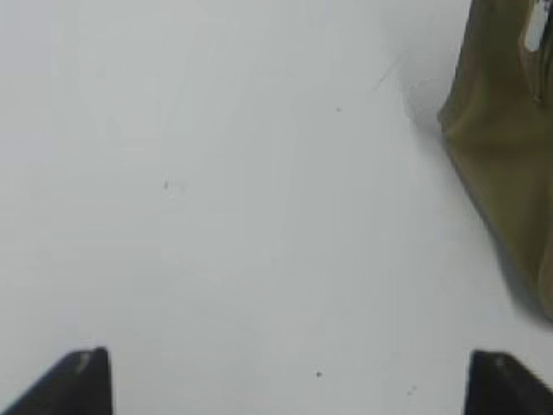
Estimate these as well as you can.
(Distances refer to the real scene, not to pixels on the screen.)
- Compute the norm of the vector from the point at (139, 407) to the point at (197, 148).
- approximately 16.4 centimetres
- How far from the camera would you say the point at (380, 364) is?
- approximately 39.5 centimetres
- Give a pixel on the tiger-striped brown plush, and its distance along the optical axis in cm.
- not in this picture
